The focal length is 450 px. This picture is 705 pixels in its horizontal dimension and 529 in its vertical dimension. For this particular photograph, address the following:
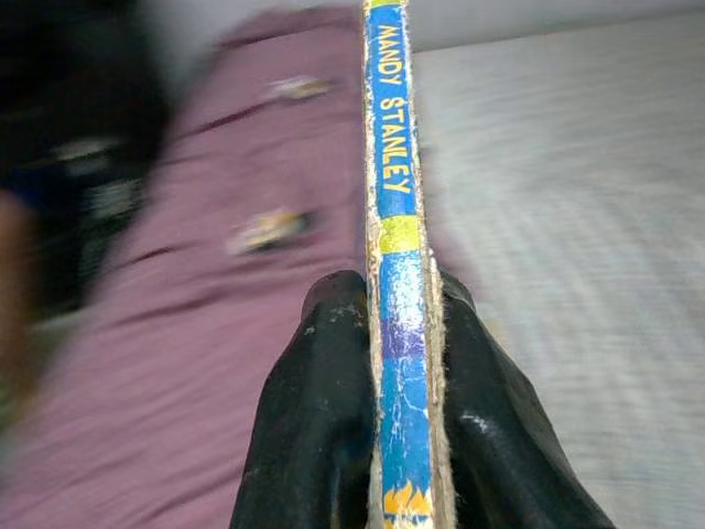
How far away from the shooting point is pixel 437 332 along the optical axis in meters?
0.069

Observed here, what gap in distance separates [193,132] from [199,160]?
10.9 centimetres

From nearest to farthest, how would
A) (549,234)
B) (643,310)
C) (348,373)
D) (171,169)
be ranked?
(348,373), (643,310), (549,234), (171,169)

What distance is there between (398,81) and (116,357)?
50.5 cm

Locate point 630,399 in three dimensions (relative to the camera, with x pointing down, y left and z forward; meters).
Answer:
(0.120, -0.243, 0.395)

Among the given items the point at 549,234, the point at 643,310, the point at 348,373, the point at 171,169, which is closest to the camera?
the point at 348,373

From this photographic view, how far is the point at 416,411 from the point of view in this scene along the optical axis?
61 mm

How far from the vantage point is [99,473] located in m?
0.391

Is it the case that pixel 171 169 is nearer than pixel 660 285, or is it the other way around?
pixel 660 285

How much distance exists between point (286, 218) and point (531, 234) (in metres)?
0.326

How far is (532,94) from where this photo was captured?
87.7cm

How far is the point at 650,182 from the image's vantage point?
61.7 centimetres

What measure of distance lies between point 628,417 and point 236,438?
0.342m

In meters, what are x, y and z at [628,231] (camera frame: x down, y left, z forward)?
(-0.040, -0.336, 0.549)

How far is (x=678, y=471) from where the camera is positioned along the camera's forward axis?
1.140ft

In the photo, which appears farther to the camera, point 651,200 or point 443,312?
point 651,200

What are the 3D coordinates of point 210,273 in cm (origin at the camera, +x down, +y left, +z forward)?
(1.2, 18.4, 56.4)

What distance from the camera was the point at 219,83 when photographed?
3.206 ft

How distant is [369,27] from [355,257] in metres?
0.426

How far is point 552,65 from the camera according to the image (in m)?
0.958

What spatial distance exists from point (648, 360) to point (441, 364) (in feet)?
1.468

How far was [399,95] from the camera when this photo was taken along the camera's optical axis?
0.308ft

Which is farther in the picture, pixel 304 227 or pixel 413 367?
pixel 304 227
